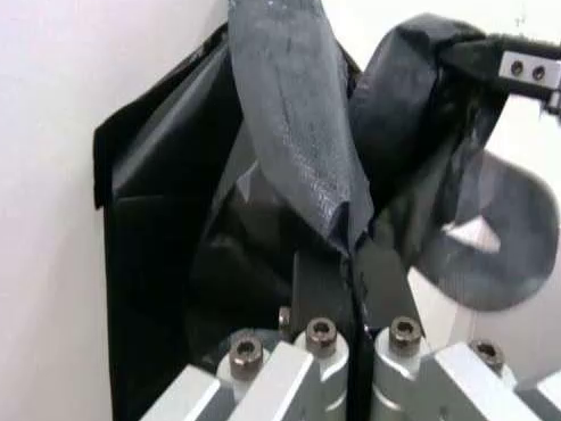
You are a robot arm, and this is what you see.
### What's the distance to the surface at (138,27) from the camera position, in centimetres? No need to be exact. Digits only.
30

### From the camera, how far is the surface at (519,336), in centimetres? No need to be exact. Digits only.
60

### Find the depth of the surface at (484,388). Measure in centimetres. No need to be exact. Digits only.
6

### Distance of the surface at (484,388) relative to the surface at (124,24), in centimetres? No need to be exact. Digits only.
31

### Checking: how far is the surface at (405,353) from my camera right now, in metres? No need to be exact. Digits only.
0.08

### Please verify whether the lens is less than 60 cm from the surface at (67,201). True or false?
true

